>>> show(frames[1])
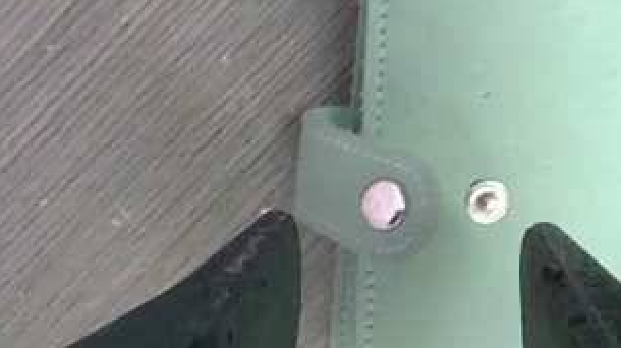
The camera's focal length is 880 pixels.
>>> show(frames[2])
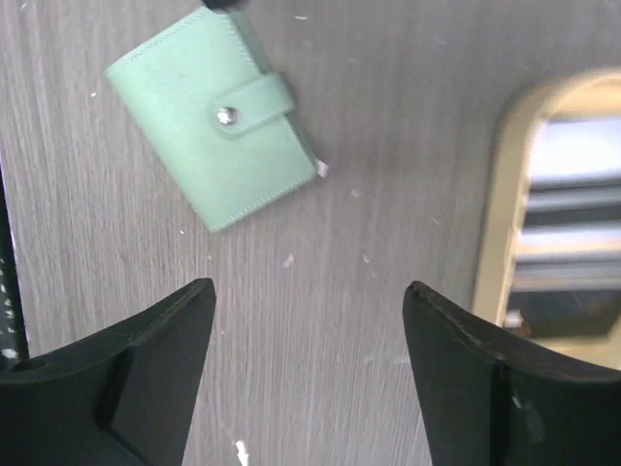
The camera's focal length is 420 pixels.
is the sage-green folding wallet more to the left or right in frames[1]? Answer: right
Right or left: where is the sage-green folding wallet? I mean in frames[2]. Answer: left
